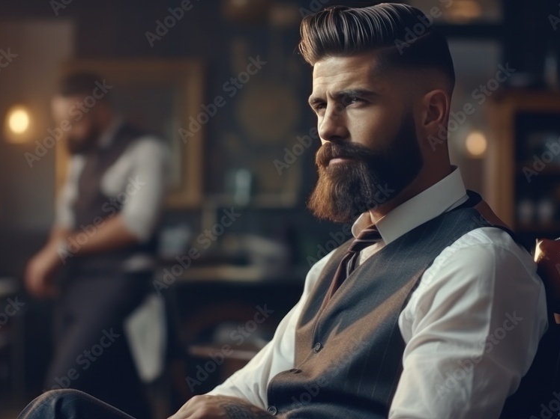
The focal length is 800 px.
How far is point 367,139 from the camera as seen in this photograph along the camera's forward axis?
1.44 m

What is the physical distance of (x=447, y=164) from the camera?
1.51m

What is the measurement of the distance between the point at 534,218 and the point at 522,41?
5.05 feet

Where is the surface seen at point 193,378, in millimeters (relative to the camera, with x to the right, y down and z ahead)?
(-460, 894, 4223)

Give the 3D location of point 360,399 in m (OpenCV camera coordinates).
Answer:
(0.13, 0.31, 1.32)

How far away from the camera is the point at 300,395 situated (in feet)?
4.66

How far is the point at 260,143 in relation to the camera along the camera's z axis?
240 inches

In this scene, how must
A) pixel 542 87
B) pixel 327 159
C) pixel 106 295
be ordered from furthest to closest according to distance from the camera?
1. pixel 542 87
2. pixel 106 295
3. pixel 327 159

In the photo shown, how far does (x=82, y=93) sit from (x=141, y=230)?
2.95 ft

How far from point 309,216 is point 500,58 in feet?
6.16

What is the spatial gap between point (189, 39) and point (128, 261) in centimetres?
280

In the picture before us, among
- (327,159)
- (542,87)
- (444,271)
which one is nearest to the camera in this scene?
(444,271)

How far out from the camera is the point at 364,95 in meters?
1.43

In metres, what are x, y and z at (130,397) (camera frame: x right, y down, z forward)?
(-0.68, 0.85, 3.61)

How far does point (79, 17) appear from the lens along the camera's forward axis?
6.12 m

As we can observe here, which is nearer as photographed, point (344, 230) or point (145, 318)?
point (145, 318)

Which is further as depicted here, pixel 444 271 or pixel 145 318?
pixel 145 318

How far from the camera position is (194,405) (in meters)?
1.38

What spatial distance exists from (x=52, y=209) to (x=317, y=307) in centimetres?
483

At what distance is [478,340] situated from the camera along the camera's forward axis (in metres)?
1.18

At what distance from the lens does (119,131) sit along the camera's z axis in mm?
3805

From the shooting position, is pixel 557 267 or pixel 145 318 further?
pixel 145 318

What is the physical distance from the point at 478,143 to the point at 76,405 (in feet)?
17.0
